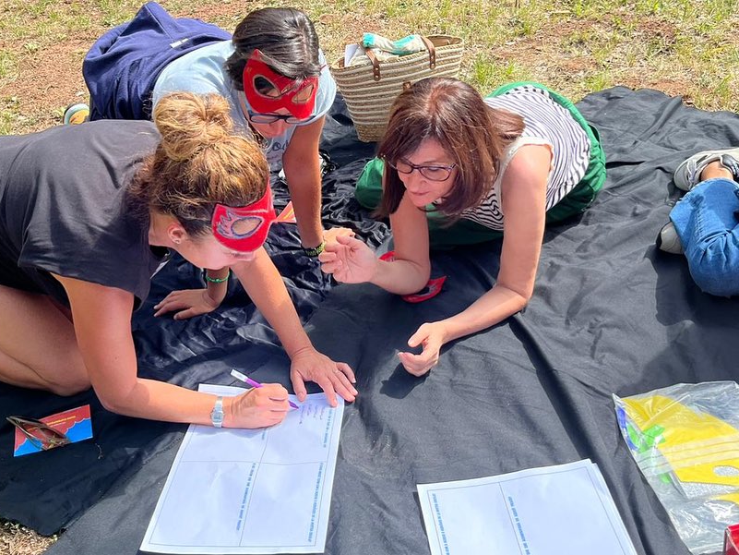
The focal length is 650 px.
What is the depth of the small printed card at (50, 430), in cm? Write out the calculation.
Edge pixels: (14, 436), (92, 424)
True size ≈ 26.8 cm
Apparent size = √((92 − 14)² + (436 − 424)²) = 79 px
Distance from the camera = focal length × true size ÷ apparent size = 650 × 26.8 ÷ 79 = 220.5 cm
